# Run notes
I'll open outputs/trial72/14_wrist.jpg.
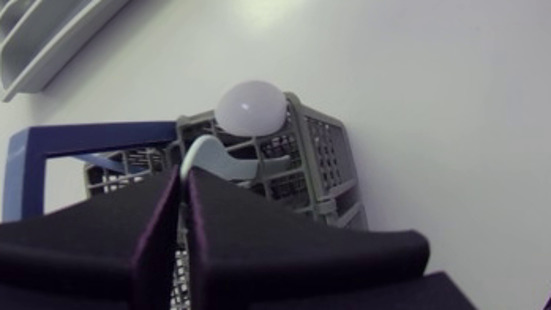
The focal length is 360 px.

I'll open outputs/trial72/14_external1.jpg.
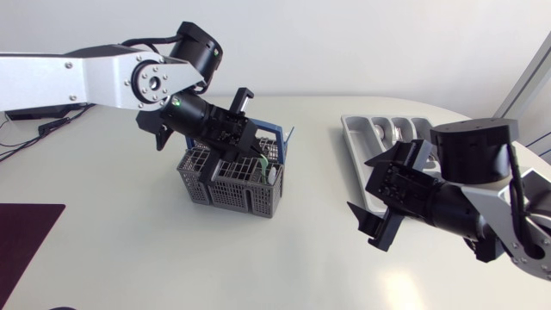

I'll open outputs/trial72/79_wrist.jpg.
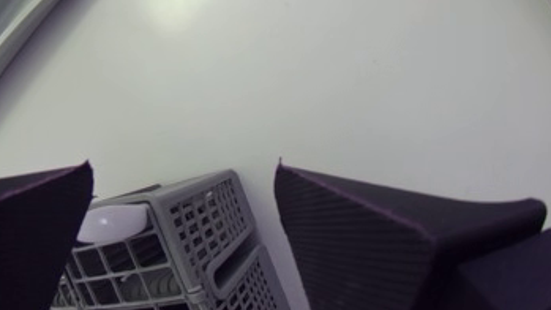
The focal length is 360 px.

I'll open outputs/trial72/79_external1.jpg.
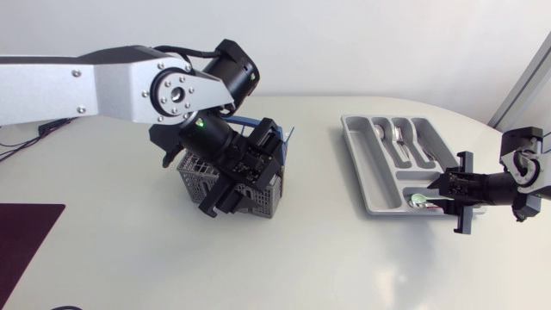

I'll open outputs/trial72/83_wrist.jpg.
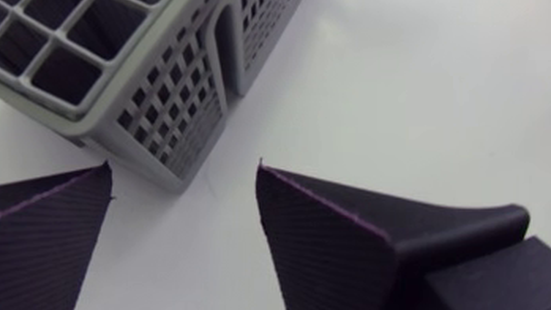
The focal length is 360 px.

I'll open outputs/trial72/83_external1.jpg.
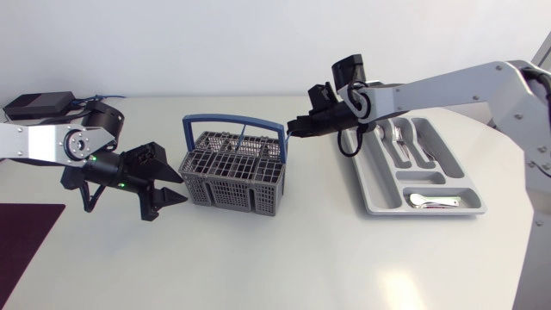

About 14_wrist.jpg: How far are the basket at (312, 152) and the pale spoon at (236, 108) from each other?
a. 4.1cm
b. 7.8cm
a
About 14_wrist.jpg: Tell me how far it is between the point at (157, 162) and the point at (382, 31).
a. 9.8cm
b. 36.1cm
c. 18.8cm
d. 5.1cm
c
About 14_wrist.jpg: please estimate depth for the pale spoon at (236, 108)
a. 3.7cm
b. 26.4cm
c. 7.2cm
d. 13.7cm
d
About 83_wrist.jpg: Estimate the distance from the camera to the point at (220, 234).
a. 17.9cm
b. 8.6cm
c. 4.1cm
a
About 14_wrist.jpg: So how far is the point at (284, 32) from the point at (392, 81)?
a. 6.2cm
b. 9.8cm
b
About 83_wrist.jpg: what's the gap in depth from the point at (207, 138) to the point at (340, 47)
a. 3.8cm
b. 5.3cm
a
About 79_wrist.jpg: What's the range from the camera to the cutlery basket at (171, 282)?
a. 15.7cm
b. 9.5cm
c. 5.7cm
a
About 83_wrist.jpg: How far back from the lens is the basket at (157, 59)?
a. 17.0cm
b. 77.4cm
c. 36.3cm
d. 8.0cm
d
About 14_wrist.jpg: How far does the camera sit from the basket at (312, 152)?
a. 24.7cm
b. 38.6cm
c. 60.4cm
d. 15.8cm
d
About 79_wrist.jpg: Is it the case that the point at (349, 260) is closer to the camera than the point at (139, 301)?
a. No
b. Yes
b
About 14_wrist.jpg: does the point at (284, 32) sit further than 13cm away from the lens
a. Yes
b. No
a
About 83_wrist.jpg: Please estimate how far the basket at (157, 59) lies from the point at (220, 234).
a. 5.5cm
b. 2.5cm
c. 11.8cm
c
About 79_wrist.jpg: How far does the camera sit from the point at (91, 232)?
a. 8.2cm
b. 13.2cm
b
